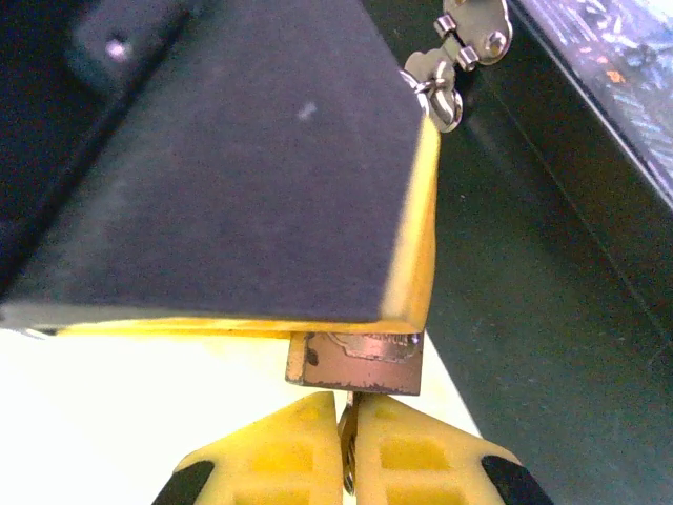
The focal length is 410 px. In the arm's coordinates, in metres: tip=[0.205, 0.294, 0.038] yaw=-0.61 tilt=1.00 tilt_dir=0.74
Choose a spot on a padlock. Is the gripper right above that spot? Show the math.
Padlock: at (357, 363)
Where the gripper would land: (347, 413)
Gap right in the image ≈ -0.006 m (as if seen from straight overhead; perspective puts the point's pixel right of the landing spot)
Gap up in the image ≈ 0.005 m
Image right, in the arm's axes = (cos(yaw), sin(yaw)) = (cos(-0.61), sin(-0.61)) = (0.820, -0.573)
Image up, in the arm's axes = (-sin(yaw), cos(yaw)) = (0.573, 0.820)
Move = gap right · image right + gap up · image up = -0.006 · (0.820, -0.573) + 0.005 · (0.573, 0.820) = (-0.002, 0.008) m
Goal = tip + move = (0.205, 0.294) + (-0.002, 0.008) = (0.203, 0.302) m
Length of the move = √((-0.002)² + 0.008²) = 0.008 m
Lined up (within 0.02 m)? 0.008 < 0.02, so yes
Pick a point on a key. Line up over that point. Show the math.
Key: at (347, 453)
Where the gripper would land: (347, 413)
Gap right in the image ≈ -0.008 m
Gap up in the image ≈ -0.010 m
Image right, in the arm's axes = (cos(yaw), sin(yaw)) = (cos(-0.61), sin(-0.61)) = (0.820, -0.573)
Image up, in the arm's axes = (-sin(yaw), cos(yaw)) = (0.573, 0.820)
Move = gap right · image right + gap up · image up = -0.008 · (0.820, -0.573) + (-0.010) · (0.573, 0.820) = (-0.012, -0.004) m
Goal = tip + move = (0.205, 0.294) + (-0.012, -0.004) = (0.193, 0.290) m
Length of the move = √((-0.012)² + (-0.004)²) = 0.013 m
Already lined up (within 0.02 m)? 0.013 < 0.02, so yes
